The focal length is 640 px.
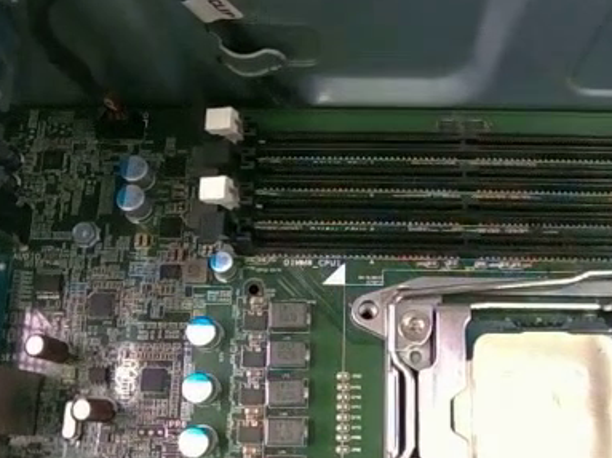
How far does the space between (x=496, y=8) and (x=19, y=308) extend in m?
0.150

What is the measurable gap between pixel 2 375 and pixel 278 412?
69mm

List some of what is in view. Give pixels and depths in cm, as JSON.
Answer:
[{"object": "cpu", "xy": [548, 431], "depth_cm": 15.5}, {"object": "green motherboard", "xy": [299, 375], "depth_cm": 16.8}]

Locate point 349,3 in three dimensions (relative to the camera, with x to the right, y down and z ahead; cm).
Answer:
(1.1, -5.4, 15.7)

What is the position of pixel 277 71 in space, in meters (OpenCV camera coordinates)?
(-0.008, -0.044, 0.185)

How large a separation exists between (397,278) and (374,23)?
2.66 inches

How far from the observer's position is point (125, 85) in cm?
19.0

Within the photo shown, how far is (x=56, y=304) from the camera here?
18.2 centimetres

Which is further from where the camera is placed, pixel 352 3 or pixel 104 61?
pixel 104 61

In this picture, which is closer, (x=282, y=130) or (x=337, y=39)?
(x=337, y=39)

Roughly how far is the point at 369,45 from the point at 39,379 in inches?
5.01

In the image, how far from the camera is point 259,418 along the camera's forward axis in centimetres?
16.6

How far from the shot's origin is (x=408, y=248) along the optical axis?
0.587ft

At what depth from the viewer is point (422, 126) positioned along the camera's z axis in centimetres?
18.9

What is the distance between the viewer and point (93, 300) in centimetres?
18.1

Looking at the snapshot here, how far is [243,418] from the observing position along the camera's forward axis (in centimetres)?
16.7

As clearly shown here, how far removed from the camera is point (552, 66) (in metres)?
0.174
